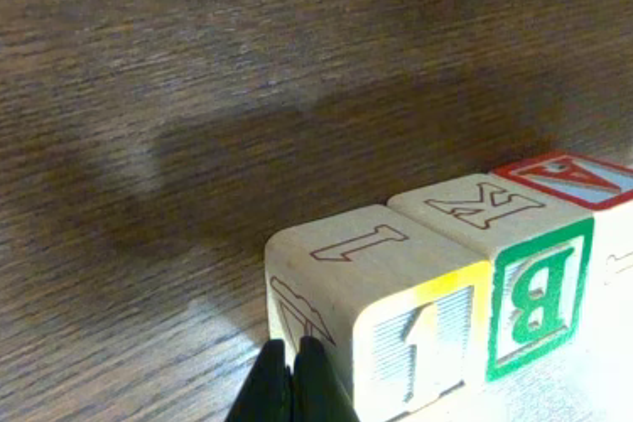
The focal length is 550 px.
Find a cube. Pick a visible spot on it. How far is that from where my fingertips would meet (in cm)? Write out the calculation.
Where the fingertips would meet: at (292, 367), depth ≈ 9.5 cm
Cube: at (375, 287), depth ≈ 8.9 cm
Ahead = object depth − fingertip depth = 8.9 − 9.5 = -0.6 cm
Right of the fingertips ≈ 1.4 cm
Down from the fingertips ≈ -1.5 cm
Total distance = √(ahead² + right² + down²) = √((-0.6)² + 1.4² + (-1.5)²) = 2.1 cm
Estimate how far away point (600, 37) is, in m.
0.144
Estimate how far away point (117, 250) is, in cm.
9.4
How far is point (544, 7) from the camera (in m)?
0.130
